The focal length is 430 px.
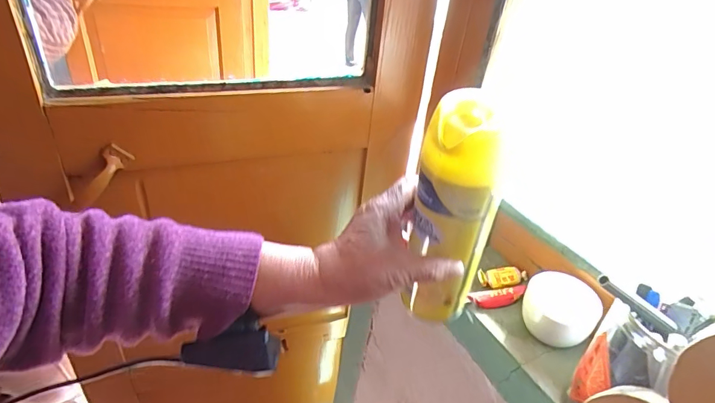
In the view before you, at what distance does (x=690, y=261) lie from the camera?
1.894 feet

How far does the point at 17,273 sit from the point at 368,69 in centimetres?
45.7

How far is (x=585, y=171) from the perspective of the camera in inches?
24.24

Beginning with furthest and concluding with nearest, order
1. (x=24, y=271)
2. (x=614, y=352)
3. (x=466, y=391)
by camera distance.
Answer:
(x=466, y=391), (x=614, y=352), (x=24, y=271)

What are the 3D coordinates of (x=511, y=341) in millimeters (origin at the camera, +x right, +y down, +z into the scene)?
(159, 144, 442)

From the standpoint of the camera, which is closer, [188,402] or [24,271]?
[24,271]

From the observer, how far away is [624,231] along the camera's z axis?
24.36 inches

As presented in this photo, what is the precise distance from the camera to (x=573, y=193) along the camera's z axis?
2.047 ft

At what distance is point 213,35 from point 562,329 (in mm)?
1466

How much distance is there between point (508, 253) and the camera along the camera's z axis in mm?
535

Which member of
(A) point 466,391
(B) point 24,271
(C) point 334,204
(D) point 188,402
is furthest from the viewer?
(D) point 188,402

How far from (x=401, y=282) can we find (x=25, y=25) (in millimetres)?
443

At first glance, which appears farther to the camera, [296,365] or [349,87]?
[296,365]

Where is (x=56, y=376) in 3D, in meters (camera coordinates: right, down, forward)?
(-0.568, 0.330, 0.808)

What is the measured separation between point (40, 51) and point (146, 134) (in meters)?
0.127

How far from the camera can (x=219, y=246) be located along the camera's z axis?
32.0 centimetres

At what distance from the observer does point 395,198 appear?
0.357 m

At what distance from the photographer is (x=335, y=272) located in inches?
12.76

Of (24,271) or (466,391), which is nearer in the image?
(24,271)

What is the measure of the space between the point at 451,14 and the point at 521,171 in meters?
0.236

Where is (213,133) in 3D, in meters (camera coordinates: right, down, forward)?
(-0.181, -0.085, 0.536)

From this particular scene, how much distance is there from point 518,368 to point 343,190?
1.126 ft

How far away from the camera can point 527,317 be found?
44.8cm
